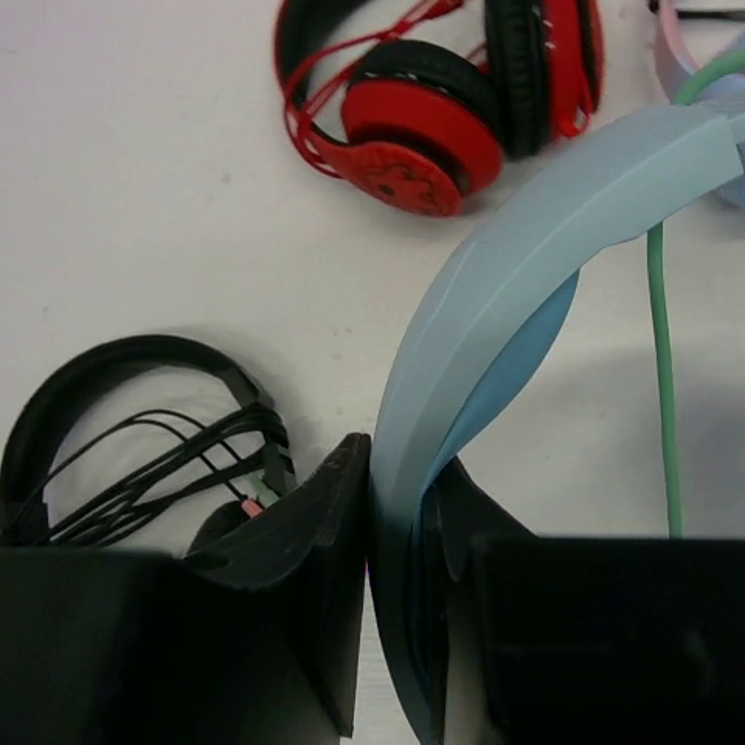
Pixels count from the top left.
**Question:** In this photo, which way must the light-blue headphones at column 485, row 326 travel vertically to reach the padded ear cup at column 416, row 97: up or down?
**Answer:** up

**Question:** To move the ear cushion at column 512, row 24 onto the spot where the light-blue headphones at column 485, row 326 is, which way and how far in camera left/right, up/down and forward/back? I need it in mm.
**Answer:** 32 to the left / 149 down / 177 back

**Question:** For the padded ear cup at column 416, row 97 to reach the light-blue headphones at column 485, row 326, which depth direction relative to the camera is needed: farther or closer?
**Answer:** closer

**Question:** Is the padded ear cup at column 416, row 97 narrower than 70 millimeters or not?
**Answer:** Yes.

